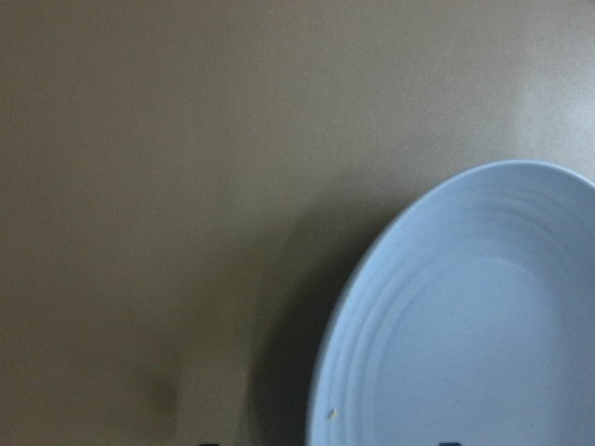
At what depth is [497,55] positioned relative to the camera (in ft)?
0.775

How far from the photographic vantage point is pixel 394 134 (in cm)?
20.7

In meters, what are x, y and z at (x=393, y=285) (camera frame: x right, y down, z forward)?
(0.042, 0.026, 0.188)

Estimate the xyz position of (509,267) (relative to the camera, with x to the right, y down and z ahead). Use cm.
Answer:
(10.8, 2.1, 22.1)

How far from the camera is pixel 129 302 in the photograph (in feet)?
0.518

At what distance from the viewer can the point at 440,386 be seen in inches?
8.06

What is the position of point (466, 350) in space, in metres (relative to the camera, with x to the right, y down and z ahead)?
(0.082, 0.061, 0.211)

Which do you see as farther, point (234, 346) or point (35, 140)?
point (234, 346)

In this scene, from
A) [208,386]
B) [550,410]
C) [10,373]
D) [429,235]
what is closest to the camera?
[10,373]

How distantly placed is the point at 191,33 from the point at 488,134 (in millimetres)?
158

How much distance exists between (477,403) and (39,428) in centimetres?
19.0

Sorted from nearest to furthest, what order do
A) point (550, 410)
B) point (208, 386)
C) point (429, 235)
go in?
point (208, 386) → point (429, 235) → point (550, 410)

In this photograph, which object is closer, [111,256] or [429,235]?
[111,256]

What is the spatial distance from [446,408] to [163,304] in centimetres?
14.2

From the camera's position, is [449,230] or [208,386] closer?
[208,386]

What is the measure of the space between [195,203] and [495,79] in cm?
17.7

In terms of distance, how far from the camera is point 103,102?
6.18 inches

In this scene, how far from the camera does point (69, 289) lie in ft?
0.493

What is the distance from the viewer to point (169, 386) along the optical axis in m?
0.162

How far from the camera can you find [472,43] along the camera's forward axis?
0.229m

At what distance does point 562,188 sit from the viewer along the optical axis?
0.206 meters

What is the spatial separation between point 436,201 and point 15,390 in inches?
6.76

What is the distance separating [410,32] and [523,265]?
132mm
